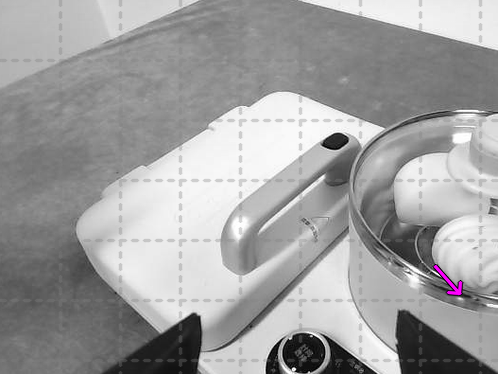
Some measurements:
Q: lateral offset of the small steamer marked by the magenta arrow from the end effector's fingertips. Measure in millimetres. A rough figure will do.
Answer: 79 to the right
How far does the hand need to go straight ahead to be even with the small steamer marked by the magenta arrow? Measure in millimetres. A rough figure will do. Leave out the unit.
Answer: 78
